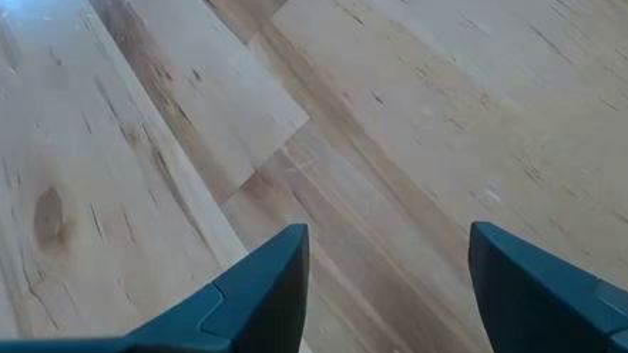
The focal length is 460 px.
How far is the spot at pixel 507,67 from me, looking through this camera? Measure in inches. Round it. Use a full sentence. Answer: The camera sees the spot at pixel 507,67 at a depth of 5 inches.
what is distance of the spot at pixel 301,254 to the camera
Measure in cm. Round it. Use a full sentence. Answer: Looking through the camera, the spot at pixel 301,254 is about 9 centimeters away.
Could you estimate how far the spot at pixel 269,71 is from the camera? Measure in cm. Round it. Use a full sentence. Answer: The spot at pixel 269,71 appears at a camera distance of 17 centimeters.
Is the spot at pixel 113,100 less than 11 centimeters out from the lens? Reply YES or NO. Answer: NO
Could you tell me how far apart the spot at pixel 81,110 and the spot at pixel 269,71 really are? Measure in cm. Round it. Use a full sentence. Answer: The real-world distance between the spot at pixel 81,110 and the spot at pixel 269,71 is approximately 10 centimeters.
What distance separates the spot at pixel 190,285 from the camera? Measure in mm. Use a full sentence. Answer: The spot at pixel 190,285 has a depth from the camera of 158 millimeters.
